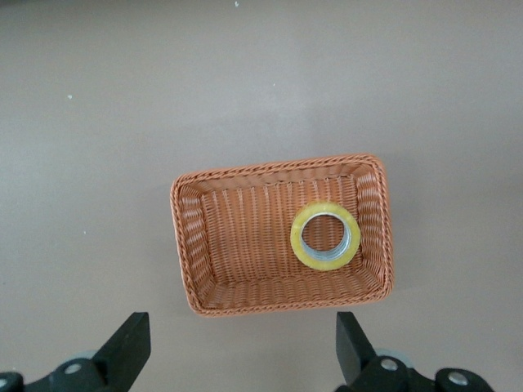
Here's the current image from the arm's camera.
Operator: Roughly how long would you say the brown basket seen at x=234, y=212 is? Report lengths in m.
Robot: approximately 0.339 m
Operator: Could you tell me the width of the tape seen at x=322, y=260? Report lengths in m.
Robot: approximately 0.112 m
